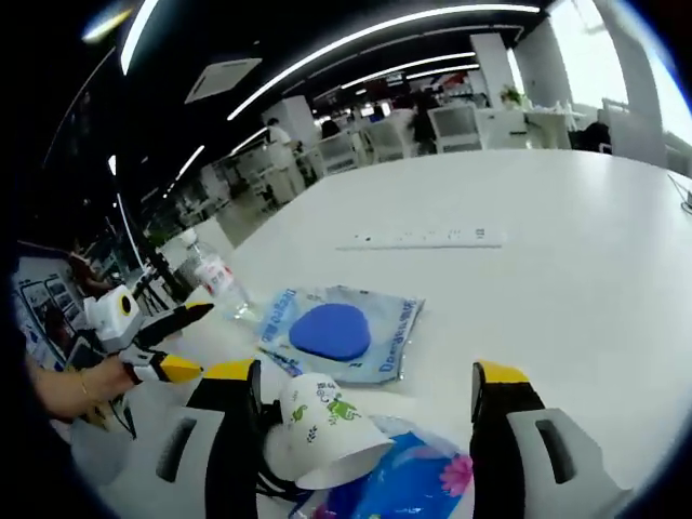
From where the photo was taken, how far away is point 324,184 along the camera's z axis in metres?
0.937

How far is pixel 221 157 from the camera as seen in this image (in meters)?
4.450

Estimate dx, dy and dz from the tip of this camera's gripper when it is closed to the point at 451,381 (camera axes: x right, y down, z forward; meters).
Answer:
(0.071, 0.052, 0.049)

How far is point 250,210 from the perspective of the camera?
15.092 ft

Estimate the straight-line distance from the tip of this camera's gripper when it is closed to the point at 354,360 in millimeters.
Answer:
109

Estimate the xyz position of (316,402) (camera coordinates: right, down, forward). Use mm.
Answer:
(-31, 98, 136)

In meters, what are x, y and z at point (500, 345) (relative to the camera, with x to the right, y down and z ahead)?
(0.135, 0.080, 0.182)

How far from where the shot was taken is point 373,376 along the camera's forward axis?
193 millimetres

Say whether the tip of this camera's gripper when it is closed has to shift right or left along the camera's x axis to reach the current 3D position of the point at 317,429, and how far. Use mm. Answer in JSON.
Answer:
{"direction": "left", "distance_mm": 38}

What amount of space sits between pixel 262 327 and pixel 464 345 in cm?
25.9

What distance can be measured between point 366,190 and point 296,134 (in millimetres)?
5065

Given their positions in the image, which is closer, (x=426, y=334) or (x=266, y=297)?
(x=426, y=334)

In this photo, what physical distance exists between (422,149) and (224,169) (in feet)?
15.926

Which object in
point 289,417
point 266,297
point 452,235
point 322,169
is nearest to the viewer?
point 289,417

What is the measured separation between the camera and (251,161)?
478.9 centimetres

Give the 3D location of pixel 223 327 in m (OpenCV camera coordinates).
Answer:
(-0.256, 0.119, 0.359)

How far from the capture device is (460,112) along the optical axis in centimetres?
155.4

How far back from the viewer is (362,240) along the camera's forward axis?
430 mm

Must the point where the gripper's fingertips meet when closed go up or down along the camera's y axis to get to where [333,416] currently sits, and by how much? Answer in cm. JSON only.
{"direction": "down", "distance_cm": 4.5}

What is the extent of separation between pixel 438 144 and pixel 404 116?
0.482m

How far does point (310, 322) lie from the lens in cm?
28.1

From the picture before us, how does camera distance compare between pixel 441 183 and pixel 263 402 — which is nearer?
pixel 263 402

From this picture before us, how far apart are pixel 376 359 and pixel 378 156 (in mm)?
2520

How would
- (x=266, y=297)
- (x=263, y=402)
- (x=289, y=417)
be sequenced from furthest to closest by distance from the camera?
1. (x=266, y=297)
2. (x=263, y=402)
3. (x=289, y=417)

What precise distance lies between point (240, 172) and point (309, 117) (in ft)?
7.113

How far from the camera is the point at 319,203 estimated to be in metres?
0.724

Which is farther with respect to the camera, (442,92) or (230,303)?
(442,92)
